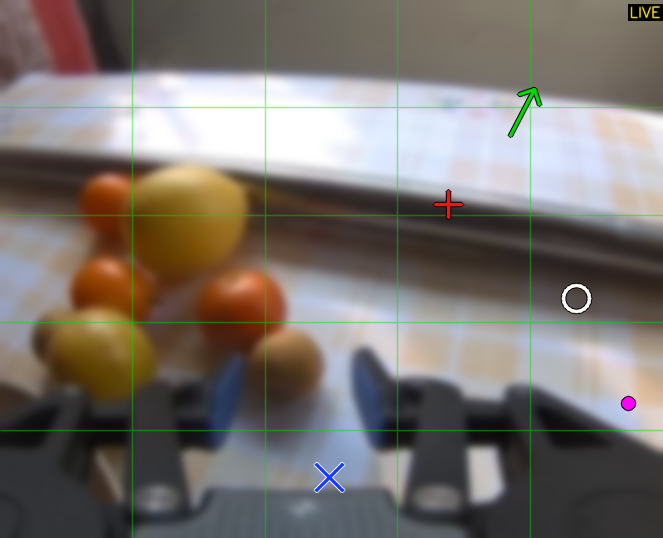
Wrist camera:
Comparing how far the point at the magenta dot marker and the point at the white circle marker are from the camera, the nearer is the point at the magenta dot marker.
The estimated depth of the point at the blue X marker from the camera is 16 cm.
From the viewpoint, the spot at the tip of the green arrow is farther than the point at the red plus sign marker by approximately 101 cm.
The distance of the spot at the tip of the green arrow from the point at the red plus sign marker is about 124 cm.
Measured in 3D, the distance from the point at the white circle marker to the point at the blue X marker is 14 cm.
